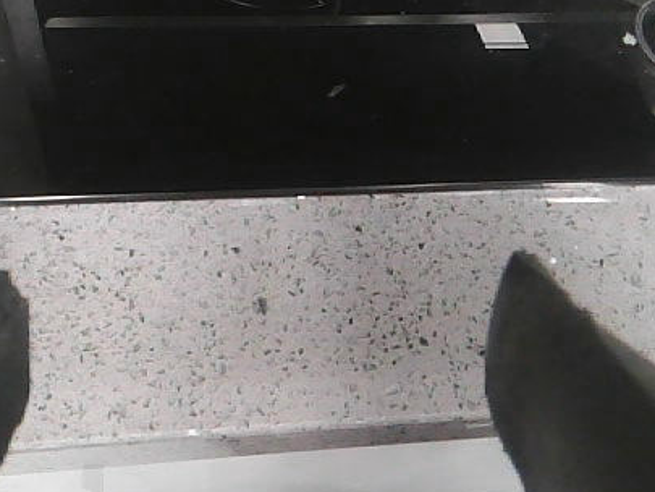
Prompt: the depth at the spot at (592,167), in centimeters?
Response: 32.8 centimeters

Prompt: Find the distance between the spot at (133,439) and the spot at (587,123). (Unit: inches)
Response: 8.6 inches

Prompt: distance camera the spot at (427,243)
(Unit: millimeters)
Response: 304 millimeters

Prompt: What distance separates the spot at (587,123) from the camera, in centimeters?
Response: 33.6 centimeters

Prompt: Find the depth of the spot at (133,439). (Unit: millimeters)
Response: 259 millimeters

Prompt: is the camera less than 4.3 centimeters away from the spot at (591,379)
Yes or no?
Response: no

